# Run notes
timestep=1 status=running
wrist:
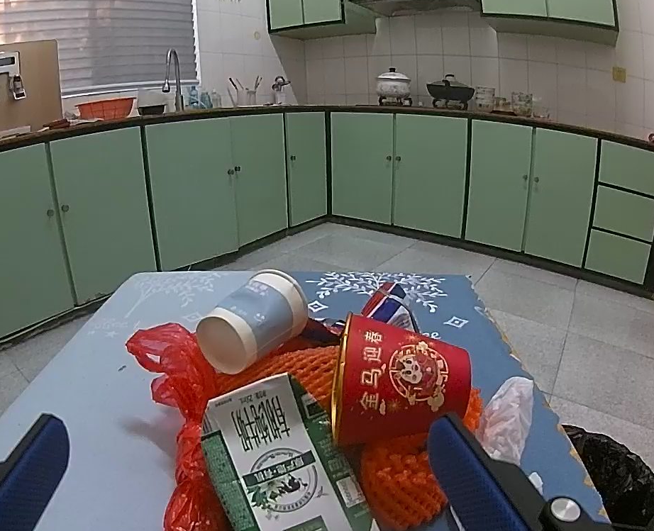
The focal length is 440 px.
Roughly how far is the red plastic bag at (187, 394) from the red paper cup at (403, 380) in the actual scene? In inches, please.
6

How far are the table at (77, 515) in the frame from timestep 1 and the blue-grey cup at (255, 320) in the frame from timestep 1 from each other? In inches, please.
8

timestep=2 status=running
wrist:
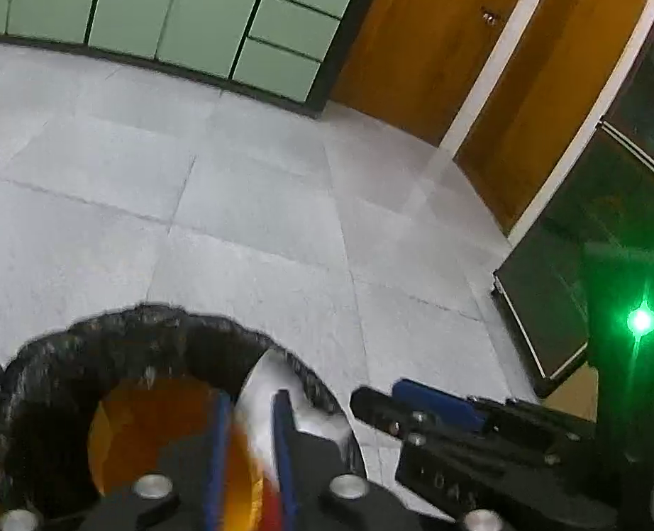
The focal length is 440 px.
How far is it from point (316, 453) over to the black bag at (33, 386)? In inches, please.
13

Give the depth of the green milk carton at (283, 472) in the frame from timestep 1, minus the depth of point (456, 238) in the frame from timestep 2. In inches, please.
-58

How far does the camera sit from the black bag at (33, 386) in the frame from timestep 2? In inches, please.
12

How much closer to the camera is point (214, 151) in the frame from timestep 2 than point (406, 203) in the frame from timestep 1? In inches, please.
49

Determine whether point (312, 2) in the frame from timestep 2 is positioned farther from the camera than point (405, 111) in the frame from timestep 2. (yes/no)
no

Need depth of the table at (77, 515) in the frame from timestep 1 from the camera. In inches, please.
10

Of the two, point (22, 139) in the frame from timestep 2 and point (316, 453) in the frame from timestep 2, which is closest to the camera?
point (316, 453) in the frame from timestep 2

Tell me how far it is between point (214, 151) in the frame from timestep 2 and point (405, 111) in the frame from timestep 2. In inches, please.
66

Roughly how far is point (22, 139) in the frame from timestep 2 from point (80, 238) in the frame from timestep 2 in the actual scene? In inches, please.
20

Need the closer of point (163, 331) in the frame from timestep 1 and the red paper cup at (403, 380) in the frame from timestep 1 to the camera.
red paper cup at (403, 380) in the frame from timestep 1

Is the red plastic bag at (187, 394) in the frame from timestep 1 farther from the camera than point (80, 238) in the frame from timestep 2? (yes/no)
no

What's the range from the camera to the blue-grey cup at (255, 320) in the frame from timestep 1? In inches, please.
13

